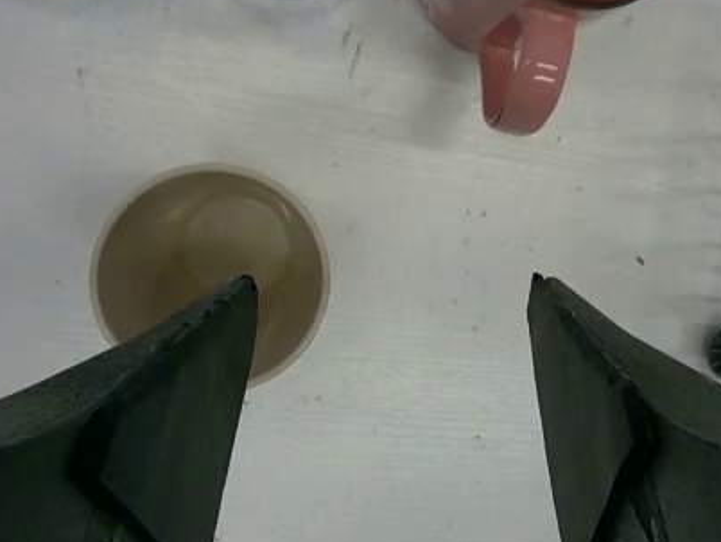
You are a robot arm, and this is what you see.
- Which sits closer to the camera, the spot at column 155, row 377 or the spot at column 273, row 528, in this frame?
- the spot at column 155, row 377
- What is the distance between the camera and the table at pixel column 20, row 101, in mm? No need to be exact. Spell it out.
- three hundred twenty-five millimetres
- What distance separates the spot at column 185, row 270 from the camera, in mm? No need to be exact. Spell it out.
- three hundred thirty-three millimetres
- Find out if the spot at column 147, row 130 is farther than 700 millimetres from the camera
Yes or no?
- no
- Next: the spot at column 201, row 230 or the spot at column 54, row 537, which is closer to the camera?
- the spot at column 54, row 537
